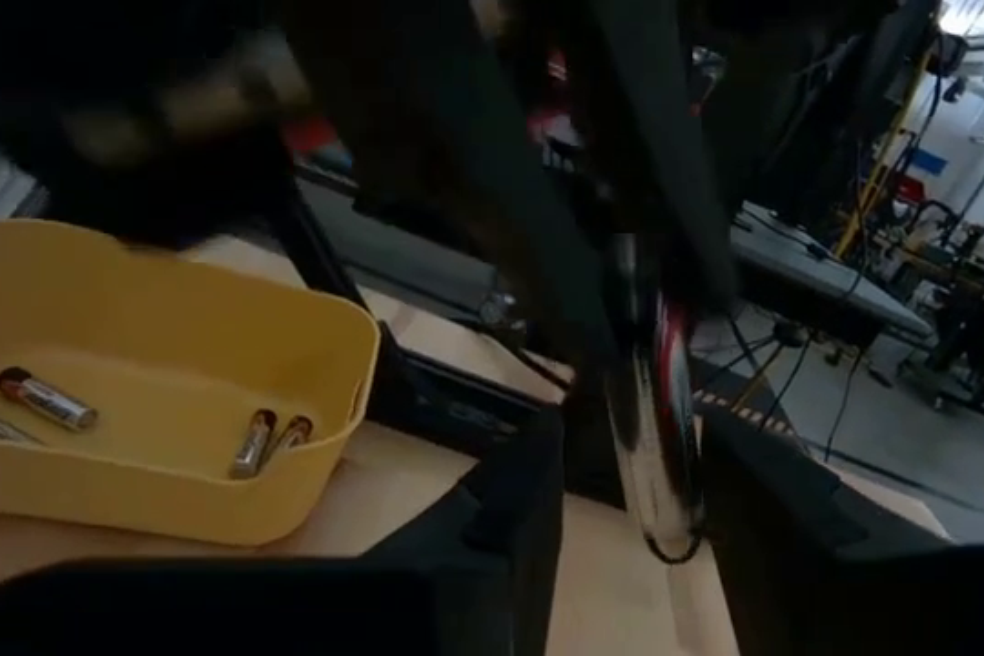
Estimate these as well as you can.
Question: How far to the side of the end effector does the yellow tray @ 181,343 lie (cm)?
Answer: The lateral move that lines the hand up with the yellow tray @ 181,343 is 24.5cm left.

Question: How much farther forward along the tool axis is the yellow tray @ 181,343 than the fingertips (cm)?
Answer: For the fingertips to be even with the yellow tray @ 181,343, the arm must advance 24.3cm.

